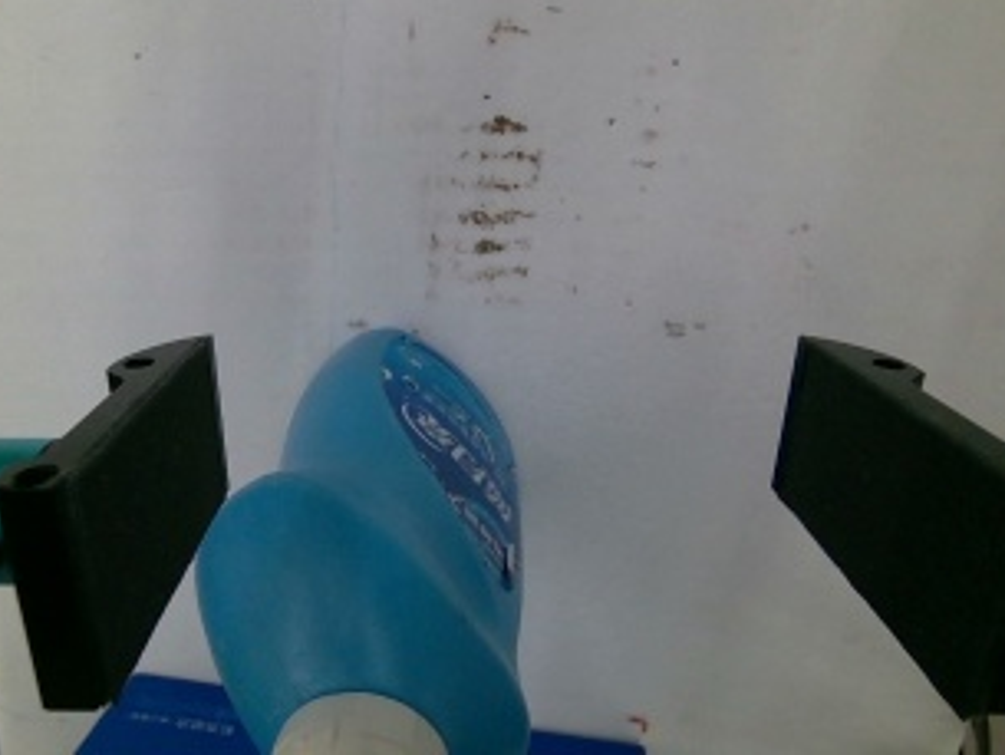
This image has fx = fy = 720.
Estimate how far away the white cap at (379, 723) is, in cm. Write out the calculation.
Physical size ≈ 2.5 cm
Endpoints: (288, 723), (430, 723)
Size in pixels = 430 - 288 = 142 px
Distance from the camera = focal length · physical size / size in pixels = 720 · 2.5 / 142 = 12.7 cm
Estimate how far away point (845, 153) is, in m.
0.264
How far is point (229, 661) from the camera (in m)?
0.142
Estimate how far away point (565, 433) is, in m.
0.299
